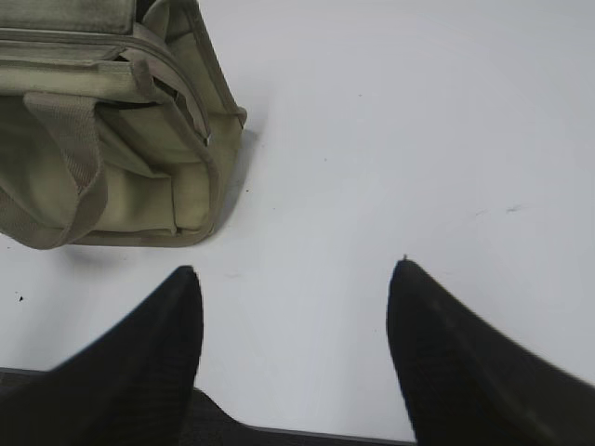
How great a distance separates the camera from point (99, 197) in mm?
310

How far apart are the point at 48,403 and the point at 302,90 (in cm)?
43.8

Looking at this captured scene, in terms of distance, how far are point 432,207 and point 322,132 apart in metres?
0.131

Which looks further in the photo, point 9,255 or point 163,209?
point 9,255

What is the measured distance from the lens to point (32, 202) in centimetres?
35.3

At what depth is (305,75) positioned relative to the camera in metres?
0.487

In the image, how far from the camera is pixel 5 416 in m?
0.062

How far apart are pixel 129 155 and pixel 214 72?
0.092 meters

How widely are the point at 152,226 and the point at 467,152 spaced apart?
0.903 feet

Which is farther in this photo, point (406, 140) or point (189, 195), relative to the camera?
point (406, 140)

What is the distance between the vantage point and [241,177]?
1.388 feet

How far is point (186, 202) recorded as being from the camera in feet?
1.207

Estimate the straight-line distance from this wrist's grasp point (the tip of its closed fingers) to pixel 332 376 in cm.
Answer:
21.3

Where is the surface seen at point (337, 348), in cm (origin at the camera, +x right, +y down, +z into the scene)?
(2.6, 10.1, 32.2)

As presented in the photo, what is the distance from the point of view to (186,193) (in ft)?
1.197

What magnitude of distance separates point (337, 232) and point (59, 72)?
0.738 feet

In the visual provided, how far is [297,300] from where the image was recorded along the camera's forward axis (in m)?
0.347

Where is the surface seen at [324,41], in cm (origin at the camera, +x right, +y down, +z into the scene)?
(2.8, -18.5, 51.3)

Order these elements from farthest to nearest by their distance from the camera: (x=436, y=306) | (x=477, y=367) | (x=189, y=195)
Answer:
(x=189, y=195)
(x=436, y=306)
(x=477, y=367)

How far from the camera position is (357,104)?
452 mm

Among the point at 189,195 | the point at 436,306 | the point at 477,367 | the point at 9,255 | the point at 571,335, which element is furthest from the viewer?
the point at 9,255

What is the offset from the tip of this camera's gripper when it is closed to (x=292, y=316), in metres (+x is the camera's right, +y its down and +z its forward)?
(-0.004, 0.057, 0.220)

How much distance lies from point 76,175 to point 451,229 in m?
0.274

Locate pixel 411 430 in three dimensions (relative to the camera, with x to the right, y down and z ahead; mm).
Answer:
(70, 140, 287)

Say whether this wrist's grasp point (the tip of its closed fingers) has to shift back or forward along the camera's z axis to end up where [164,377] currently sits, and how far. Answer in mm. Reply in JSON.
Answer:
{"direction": "back", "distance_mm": 30}

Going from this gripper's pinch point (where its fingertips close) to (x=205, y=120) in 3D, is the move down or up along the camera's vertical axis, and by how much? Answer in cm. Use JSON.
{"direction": "up", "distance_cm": 9.0}

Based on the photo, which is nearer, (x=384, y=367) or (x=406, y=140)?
(x=384, y=367)
